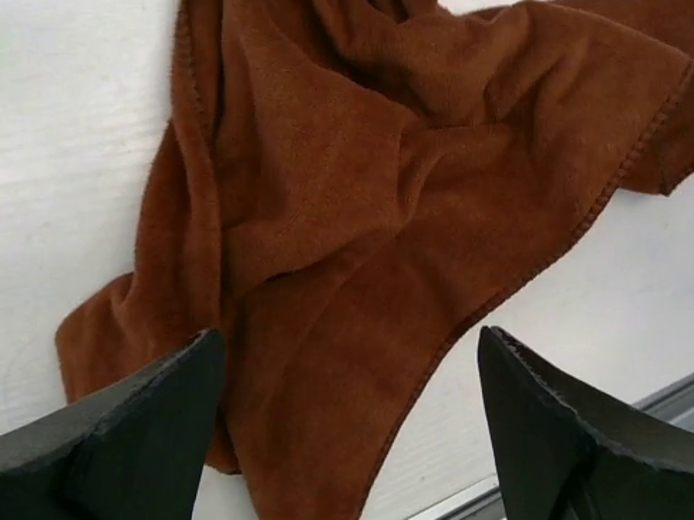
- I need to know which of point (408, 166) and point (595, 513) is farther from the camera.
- Point (408, 166).
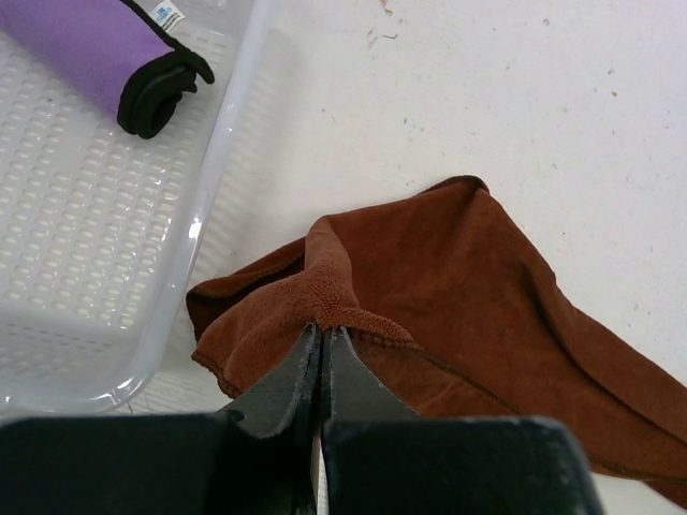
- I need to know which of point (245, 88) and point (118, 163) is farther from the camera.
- Point (118, 163).
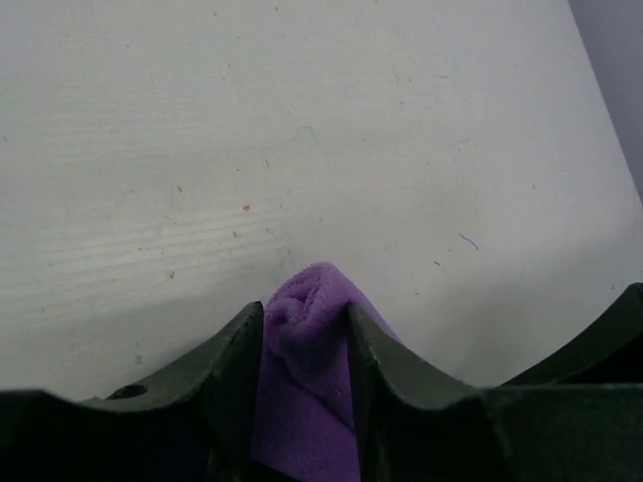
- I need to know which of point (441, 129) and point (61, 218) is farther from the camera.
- Point (441, 129).
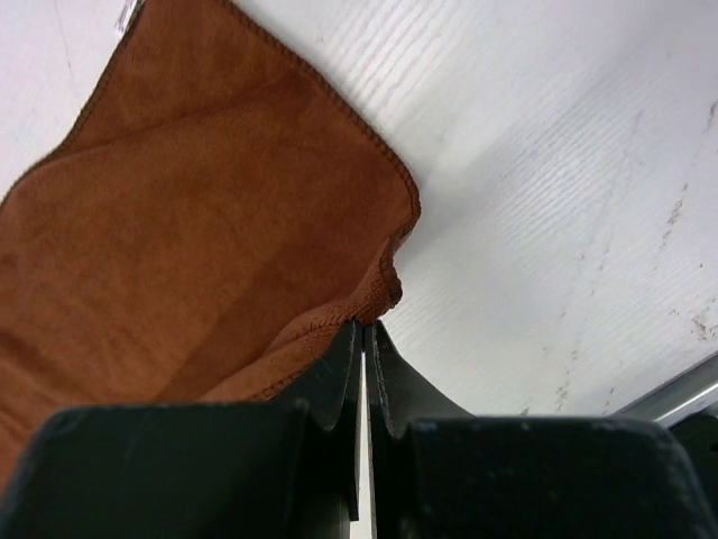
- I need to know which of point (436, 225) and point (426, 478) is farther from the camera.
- Point (436, 225).
